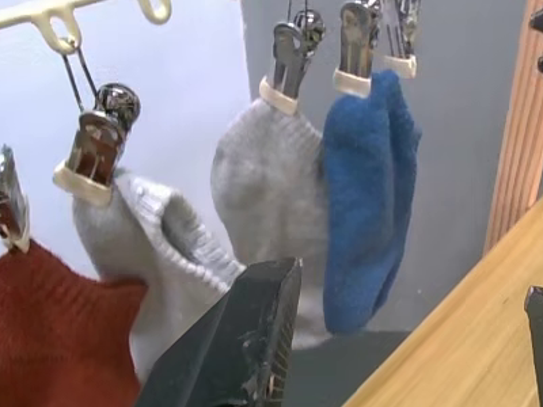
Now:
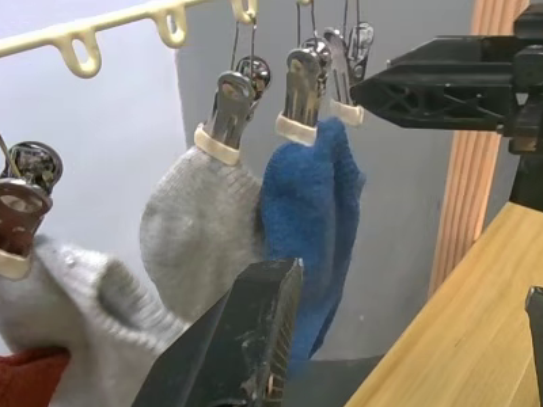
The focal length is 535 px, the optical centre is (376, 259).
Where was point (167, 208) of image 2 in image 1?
[232, 152]
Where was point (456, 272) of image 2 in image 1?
[509, 236]
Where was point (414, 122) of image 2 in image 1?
moved
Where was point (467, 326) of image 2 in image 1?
[516, 287]
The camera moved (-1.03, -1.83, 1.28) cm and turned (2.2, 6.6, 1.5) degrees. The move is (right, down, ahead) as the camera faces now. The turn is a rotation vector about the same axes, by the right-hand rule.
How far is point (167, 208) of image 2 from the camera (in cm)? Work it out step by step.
Same point in image 1: (232, 152)
Lens distortion: small
Without the rotation = (232, 152) rotated by (-2.2, -6.6, -1.5) degrees = (162, 174)
Parallax in y = 174 - 208 = -34 px
Pixels from centre = 174 - 259 = -85 px
Depth = (focal length × move down - pixels from centre × move ahead) / parallax = (535 × (-1.83) - (-85) × 1.28) / (-34) = (-979.05 - (-108.8)) / (-34) = -870.25 / (-34) = 25.6 cm
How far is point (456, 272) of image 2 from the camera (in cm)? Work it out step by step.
Same point in image 1: (509, 236)
Lens distortion: small
Without the rotation = (509, 236) rotated by (-2.2, -6.6, -1.5) degrees = (445, 254)
Parallax in y = 254 - 272 = -18 px
Pixels from centre = 254 - 259 = -5 px
Depth = (focal length × move down - pixels from centre × move ahead) / parallax = (535 × (-1.83) - (-5) × 1.28) / (-18) = (-979.05 - (-6.4)) / (-18) = -972.65 / (-18) = 54.0 cm
